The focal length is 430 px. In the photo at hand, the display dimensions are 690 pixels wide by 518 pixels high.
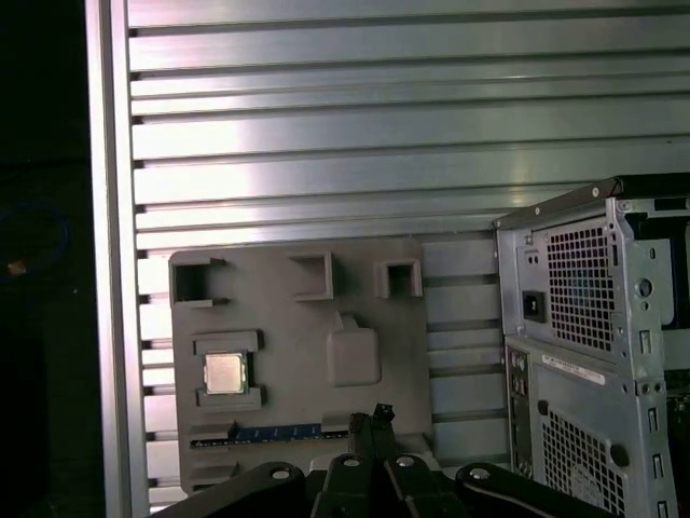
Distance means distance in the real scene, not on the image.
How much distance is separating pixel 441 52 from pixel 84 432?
1.34m

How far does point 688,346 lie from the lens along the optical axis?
0.22m

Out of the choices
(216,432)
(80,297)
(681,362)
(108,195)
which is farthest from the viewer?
(80,297)

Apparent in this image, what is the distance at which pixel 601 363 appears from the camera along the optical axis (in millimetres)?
246

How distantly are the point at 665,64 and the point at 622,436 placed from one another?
35.7 cm

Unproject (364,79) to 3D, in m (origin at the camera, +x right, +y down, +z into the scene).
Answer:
(0.019, -0.168, 0.385)

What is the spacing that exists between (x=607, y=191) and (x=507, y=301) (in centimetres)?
16.7

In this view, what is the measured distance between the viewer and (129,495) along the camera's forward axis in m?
0.37

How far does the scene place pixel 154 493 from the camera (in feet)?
1.21

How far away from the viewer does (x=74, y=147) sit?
1236 millimetres

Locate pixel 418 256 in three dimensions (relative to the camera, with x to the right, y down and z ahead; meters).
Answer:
(0.066, -0.008, 0.375)

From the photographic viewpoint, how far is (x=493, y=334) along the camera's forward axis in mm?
379

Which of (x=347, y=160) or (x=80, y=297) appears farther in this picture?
(x=80, y=297)

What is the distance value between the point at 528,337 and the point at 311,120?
264 millimetres

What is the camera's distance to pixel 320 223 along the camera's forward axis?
1.249ft

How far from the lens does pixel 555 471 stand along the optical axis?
0.29 m

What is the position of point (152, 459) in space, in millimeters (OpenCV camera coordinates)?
(-167, 170, 371)

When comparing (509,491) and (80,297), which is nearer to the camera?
(509,491)

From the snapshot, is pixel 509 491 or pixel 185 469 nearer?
pixel 509 491

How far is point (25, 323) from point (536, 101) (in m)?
1.40

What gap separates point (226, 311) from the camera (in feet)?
1.21

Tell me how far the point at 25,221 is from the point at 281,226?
1.22m

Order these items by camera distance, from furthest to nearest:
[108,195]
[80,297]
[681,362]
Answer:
1. [80,297]
2. [108,195]
3. [681,362]
